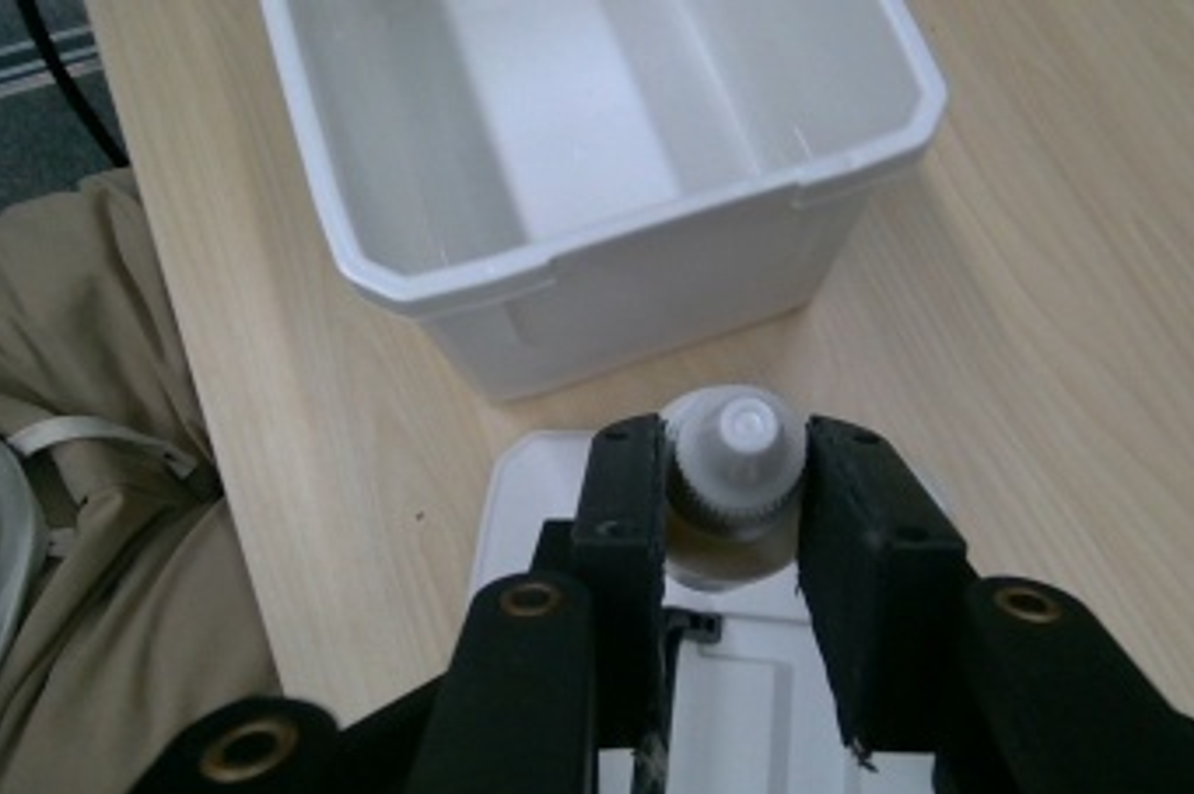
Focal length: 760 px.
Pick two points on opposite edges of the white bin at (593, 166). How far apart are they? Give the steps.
True size ≈ 16.3 cm
Edges: (316, 199), (863, 199)
Apparent size = 863 - 316 = 547 px
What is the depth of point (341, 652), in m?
0.293
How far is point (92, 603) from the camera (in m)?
0.380
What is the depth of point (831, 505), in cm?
9.0
